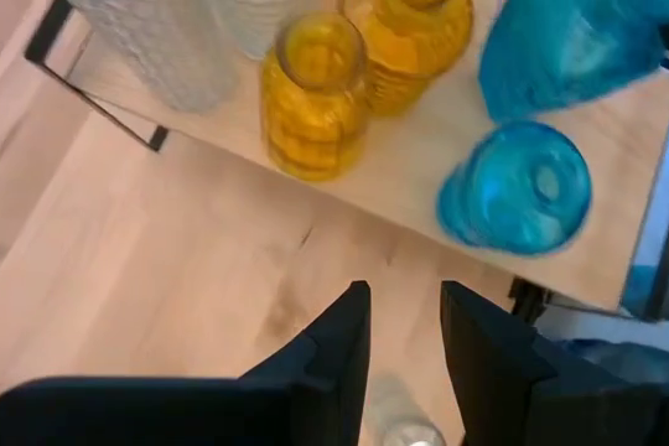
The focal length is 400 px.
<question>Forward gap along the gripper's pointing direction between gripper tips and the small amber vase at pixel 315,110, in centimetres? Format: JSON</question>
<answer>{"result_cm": 9.5}</answer>
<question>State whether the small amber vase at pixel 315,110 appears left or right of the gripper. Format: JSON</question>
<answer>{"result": "left"}</answer>
